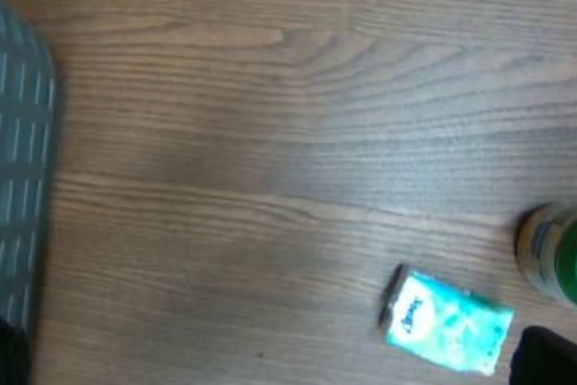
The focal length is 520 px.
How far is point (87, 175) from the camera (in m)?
0.394
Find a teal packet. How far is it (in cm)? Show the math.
Location: (446, 323)
Edges: (388, 300), (500, 347)
Size in pixels = sqrt((500 - 388)**2 + (347 - 300)**2) = 121 px
Physical size ~ 7.7 cm
Distance from the camera = focal length * physical size / size in pixels = 520 * 7.7 / 121 = 33.1 cm
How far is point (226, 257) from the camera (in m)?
0.384
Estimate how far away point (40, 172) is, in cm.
36.2
